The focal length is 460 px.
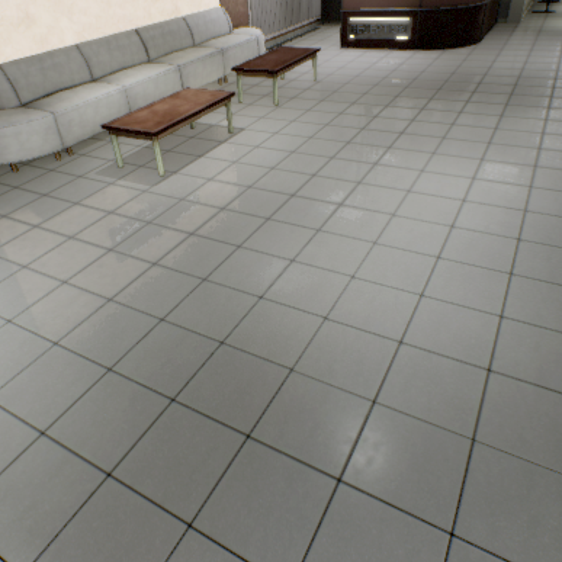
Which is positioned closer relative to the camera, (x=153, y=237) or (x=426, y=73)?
(x=153, y=237)

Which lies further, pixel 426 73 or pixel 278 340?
pixel 426 73

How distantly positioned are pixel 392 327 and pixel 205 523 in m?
1.60

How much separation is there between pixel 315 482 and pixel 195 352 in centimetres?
110

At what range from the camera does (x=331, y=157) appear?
526 cm

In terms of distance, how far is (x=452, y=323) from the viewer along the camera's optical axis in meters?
3.06

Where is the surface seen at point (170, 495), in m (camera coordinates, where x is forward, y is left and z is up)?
(2.22, 0.52, -1.00)

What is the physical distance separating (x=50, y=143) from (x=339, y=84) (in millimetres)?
4695

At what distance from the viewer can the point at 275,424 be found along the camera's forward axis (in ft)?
8.24

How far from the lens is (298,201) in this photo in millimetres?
4468

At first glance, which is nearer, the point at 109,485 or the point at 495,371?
the point at 109,485

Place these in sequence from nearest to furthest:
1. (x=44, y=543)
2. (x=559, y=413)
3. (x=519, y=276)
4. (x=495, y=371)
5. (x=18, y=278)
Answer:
1. (x=44, y=543)
2. (x=559, y=413)
3. (x=495, y=371)
4. (x=519, y=276)
5. (x=18, y=278)

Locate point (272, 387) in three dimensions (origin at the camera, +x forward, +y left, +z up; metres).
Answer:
(2.71, 0.06, -0.59)

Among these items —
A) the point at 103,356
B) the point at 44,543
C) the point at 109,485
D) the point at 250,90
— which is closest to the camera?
the point at 44,543

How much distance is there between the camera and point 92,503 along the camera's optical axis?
2.20m

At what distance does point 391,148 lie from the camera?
5.37m

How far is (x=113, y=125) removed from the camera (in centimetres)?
498

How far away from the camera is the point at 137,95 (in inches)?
251

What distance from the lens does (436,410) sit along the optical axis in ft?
8.38

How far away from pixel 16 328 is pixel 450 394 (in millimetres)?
2835

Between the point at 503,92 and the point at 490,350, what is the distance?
5469mm

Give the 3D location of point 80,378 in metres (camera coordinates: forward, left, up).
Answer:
(2.80, 1.22, -0.58)

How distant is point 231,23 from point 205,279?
7.42m
